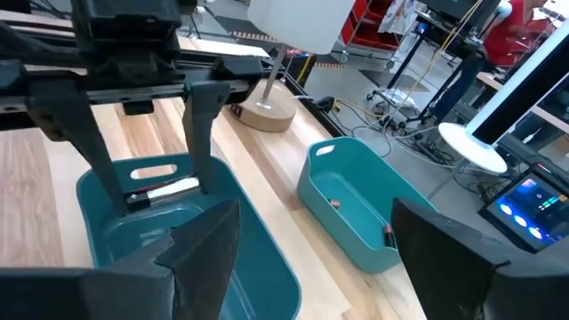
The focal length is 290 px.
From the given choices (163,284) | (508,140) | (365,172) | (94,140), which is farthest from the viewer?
(508,140)

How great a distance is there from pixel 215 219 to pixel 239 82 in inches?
6.40

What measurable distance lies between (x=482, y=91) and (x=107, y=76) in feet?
12.071

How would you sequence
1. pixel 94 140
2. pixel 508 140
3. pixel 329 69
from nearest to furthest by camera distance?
1. pixel 94 140
2. pixel 508 140
3. pixel 329 69

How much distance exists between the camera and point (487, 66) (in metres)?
2.803

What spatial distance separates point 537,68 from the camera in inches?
49.06

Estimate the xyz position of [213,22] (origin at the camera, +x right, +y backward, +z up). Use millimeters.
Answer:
(-857, -3341, 1619)

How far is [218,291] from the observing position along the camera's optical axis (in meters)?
0.088

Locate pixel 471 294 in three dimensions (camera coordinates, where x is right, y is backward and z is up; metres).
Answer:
(0.044, -0.068, -0.032)

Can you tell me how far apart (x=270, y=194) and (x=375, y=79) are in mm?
4264

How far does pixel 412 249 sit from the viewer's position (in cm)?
9.3

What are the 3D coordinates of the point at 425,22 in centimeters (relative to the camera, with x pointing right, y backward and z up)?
(145.4, -301.4, 146.5)

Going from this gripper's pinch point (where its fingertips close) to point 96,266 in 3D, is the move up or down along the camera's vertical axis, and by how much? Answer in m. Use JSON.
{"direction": "down", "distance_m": 0.068}

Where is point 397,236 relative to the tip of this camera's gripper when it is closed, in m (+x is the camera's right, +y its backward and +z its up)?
(0.030, 0.003, -0.009)

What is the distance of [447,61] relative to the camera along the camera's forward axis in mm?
3905

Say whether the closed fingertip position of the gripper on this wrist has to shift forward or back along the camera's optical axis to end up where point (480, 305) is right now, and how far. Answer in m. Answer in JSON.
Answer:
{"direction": "back", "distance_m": 0.044}

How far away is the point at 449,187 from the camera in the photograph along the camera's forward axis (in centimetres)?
269.2

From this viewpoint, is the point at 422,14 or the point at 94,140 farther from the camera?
the point at 422,14

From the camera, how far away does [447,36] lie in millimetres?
2794

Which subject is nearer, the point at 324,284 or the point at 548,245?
the point at 324,284

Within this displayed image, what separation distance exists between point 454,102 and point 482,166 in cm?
195.4

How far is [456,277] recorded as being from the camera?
0.238 ft

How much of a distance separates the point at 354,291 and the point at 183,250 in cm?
35.5

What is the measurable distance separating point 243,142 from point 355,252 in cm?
26.0

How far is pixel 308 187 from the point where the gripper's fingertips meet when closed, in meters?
0.313

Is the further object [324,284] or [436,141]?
[436,141]

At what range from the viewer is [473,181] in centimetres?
296.5
